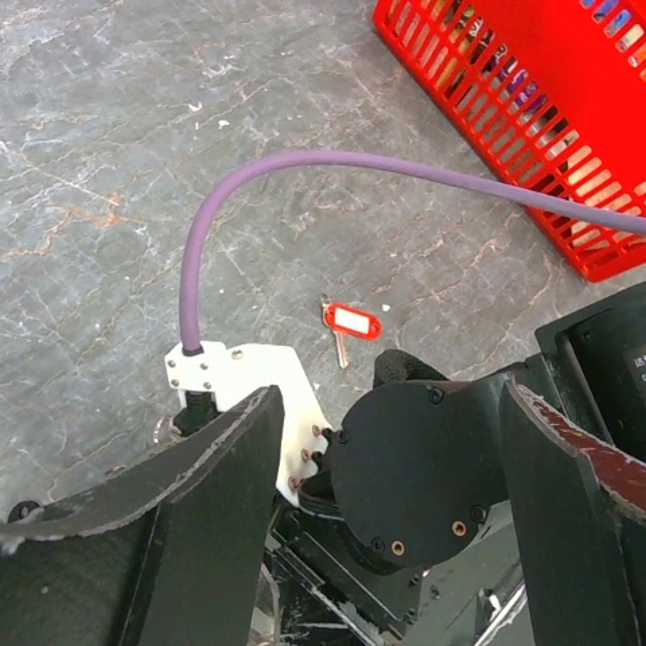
Q: Lateral shift needed to align the end effector with the red-tagged key near [351, 322]? Answer in a sentence.
A: The arm's lateral step to align the jaws with the red-tagged key near [351, 322] is 3.4 centimeters left.
Q: How far must I push the gripper forward so the fingertips line up with the red-tagged key near [351, 322]? Answer in a sentence.
A: Along the tool axis, the red-tagged key near [351, 322] sits beyond the tool tip by 21.4 centimeters.
